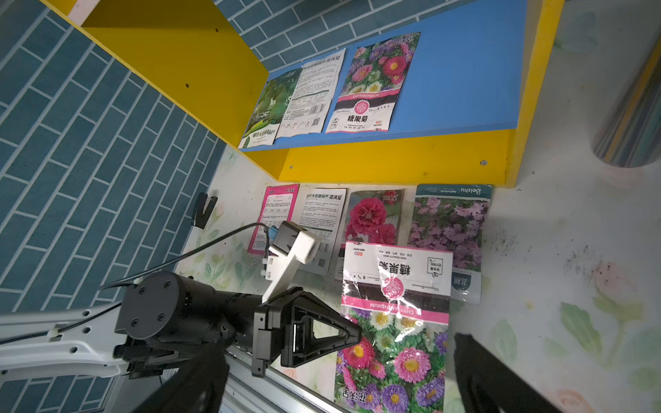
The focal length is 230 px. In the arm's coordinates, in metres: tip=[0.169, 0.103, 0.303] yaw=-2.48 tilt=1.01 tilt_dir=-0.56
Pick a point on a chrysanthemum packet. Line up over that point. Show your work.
Chrysanthemum packet: pixel (396, 293)
Going straight down, the gripper lands at: (417, 342)
Gap right in the picture ≈ -0.011 m
Gap up in the picture ≈ 0.041 m
Picture right, in the arm's axes = (cos(yaw), sin(yaw)) = (cos(-2.48), sin(-2.48)) = (-0.789, -0.614)
Picture up, in the arm's axes = (-sin(yaw), cos(yaw)) = (0.614, -0.789)
Move = gap right × picture right + gap up × picture up = -0.011 × (-0.789, -0.614) + 0.041 × (0.614, -0.789) = (0.034, -0.026) m
Goal = tip + move = (0.169, 0.103) + (0.034, -0.026) = (0.203, 0.077) m
Length of the move = √(0.034² + (-0.026)²) = 0.043 m
Lined up to begin with (within 0.02 m)? 0.043 ≥ 0.02, so no
